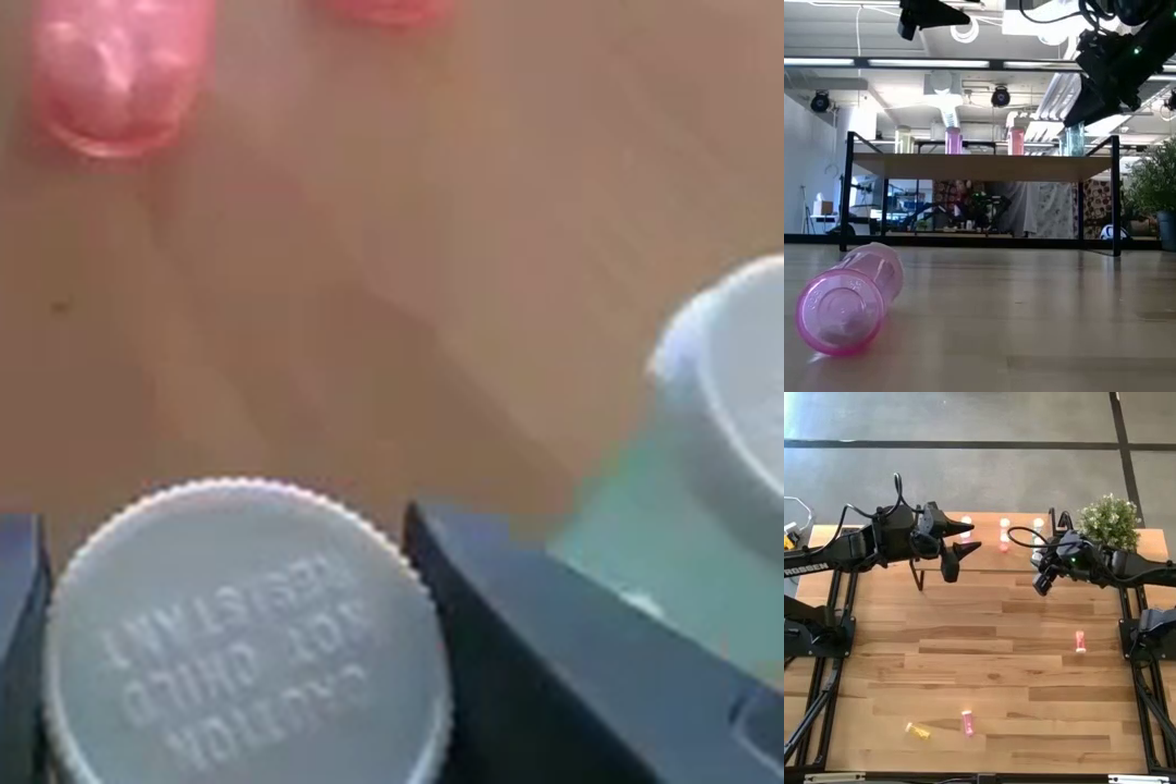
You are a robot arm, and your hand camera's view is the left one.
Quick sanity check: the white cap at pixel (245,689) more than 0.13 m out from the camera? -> No
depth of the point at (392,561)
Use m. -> 0.097 m
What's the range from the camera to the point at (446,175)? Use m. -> 0.205 m
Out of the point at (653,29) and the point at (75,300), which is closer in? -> The point at (75,300)
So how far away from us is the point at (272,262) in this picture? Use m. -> 0.189 m
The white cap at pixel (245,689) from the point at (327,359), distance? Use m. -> 0.095 m
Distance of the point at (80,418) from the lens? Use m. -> 0.170 m
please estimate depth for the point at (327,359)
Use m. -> 0.184 m
